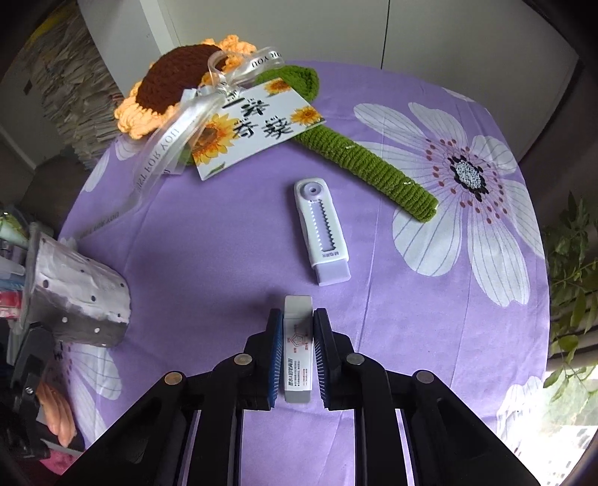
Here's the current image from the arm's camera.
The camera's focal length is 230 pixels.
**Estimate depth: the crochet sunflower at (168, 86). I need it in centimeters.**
17.4

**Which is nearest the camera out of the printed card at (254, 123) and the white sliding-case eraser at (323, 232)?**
white sliding-case eraser

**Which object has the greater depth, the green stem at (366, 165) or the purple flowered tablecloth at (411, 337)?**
green stem

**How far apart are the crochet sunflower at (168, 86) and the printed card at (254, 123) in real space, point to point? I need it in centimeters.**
13.3

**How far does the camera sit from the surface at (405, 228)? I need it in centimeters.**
15.5

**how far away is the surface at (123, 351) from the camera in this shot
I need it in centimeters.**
13.3

